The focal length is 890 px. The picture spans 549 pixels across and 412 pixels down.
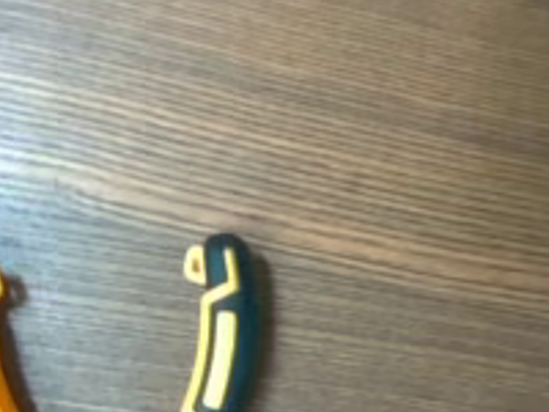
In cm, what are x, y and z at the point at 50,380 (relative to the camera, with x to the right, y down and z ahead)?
(-6.5, 5.2, 27.1)

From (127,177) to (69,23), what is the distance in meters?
0.05

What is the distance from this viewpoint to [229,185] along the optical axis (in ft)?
0.93

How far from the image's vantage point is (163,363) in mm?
272

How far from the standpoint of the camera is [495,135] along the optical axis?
11.27 inches

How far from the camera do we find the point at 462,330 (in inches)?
10.77

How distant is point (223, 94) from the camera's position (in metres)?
0.29

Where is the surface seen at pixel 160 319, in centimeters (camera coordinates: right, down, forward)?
(-3.3, 3.5, 27.5)

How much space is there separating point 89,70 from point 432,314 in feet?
0.43

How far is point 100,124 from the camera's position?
28.7 centimetres

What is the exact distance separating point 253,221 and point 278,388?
52 mm

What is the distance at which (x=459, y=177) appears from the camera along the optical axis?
283 mm

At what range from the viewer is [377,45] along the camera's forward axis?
292mm

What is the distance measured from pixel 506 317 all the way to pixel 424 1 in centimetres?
10.7

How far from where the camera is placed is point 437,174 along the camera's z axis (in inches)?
11.17

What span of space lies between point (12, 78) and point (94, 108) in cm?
2.6

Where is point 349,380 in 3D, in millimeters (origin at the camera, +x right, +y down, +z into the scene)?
(24, 54, 271)

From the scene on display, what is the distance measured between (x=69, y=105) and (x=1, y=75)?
2.2cm
